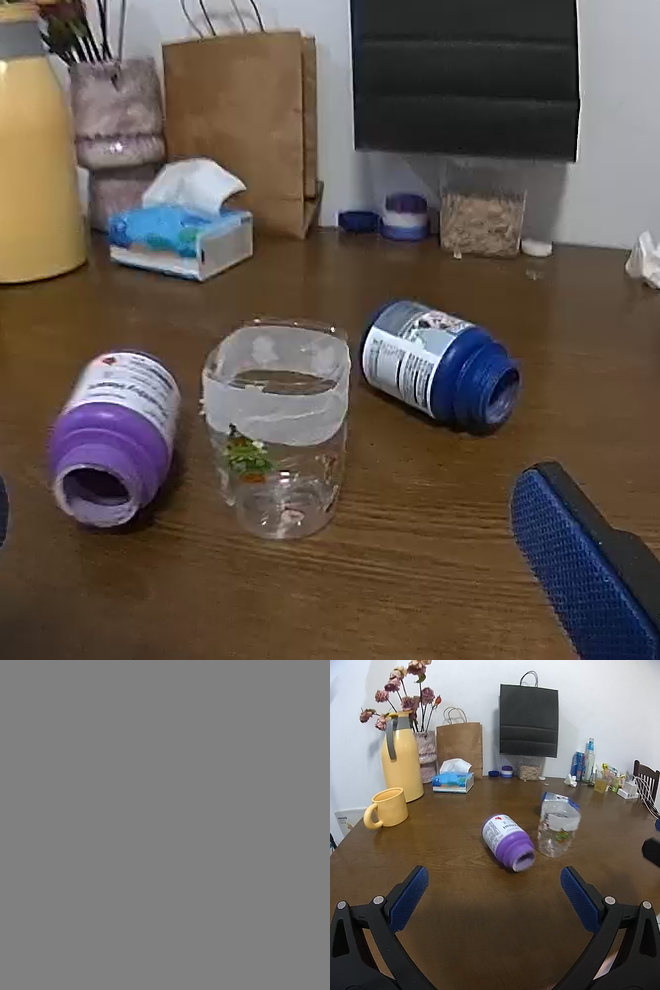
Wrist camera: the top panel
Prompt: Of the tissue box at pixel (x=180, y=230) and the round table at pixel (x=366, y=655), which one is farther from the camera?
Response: The tissue box

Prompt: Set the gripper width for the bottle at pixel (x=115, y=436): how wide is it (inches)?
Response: ~2.5 in

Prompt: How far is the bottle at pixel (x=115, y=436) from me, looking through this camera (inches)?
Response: ~10.9 in

